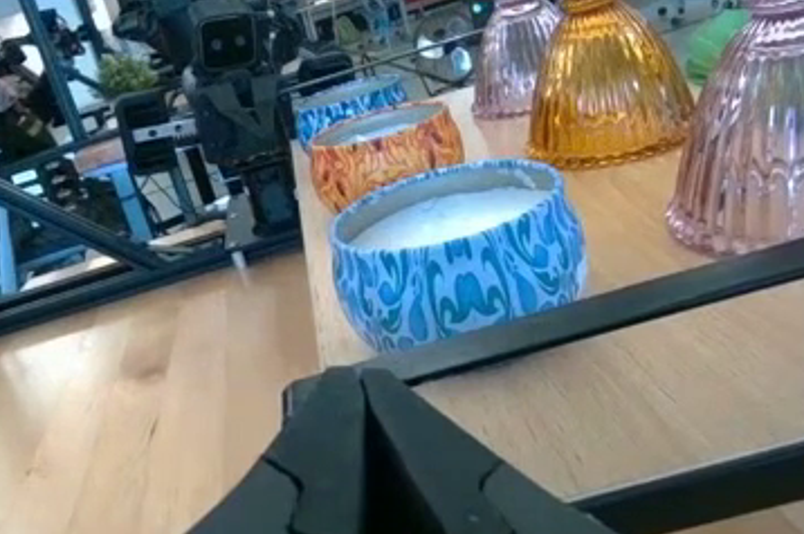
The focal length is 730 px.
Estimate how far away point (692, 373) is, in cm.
15.0
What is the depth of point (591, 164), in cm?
28.0
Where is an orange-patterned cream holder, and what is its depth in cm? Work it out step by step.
Pixel: (380, 146)
Edge pixels: (313, 177), (452, 121)
Apparent size = sqrt((452 - 313)^2 + (177 - 121)^2) = 150 px
Actual size ≈ 5.8 cm
Depth = focal length * actual size / apparent size = 730 * 5.8 / 150 = 28.2 cm
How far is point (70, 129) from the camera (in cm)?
214.8
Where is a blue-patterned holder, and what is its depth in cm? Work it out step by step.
Pixel: (425, 292)
Edge pixels: (336, 282), (575, 217)
Apparent size = sqrt((575 - 336)^2 + (282 - 217)^2) = 248 px
Actual size ≈ 5.6 cm
Depth = focal length * actual size / apparent size = 730 * 5.6 / 248 = 16.5 cm
